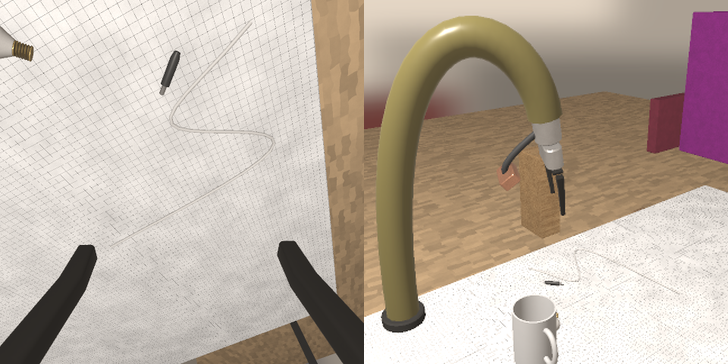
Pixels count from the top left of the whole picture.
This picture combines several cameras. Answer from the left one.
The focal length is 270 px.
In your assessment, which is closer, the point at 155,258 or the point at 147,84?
the point at 147,84

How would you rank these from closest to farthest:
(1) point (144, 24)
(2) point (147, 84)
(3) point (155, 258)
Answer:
(1) point (144, 24), (2) point (147, 84), (3) point (155, 258)

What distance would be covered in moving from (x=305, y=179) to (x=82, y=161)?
1.106 ft

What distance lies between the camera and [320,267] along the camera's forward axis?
63.0 cm

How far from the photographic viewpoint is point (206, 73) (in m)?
0.294

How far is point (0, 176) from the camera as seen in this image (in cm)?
33.3

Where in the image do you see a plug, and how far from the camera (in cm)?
(170, 71), 28.1 cm

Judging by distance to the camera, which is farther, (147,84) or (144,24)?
(147,84)

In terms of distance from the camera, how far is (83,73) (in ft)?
0.905

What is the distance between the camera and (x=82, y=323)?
23.30 inches

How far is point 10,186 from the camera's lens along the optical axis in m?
0.343

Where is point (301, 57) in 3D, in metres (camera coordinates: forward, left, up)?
(0.306, -0.135, 0.141)

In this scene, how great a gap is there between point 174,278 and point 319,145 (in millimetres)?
363

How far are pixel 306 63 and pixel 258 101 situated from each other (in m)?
0.066

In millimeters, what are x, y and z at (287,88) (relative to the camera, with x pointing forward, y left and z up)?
(328, -128, 113)

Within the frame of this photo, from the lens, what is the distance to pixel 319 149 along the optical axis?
15.72 inches

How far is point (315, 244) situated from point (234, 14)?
0.476 meters

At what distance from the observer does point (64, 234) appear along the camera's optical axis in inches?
16.25
